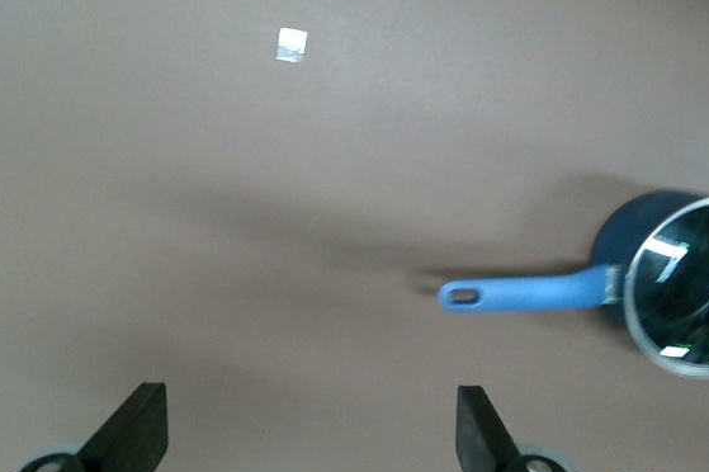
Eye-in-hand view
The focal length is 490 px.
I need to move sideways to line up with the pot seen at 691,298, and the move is thirty-three centimetres right.
